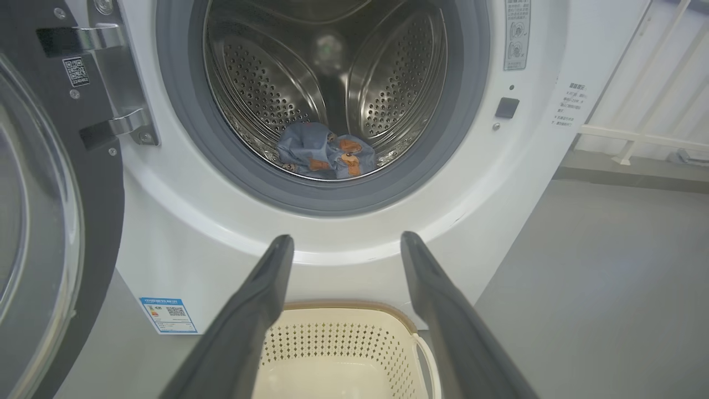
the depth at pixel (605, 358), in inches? About 19 inches
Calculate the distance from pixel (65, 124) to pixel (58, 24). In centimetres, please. About 7 centimetres
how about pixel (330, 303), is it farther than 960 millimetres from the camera No
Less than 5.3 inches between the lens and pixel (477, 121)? No
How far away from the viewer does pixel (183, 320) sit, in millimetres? About 422 millimetres
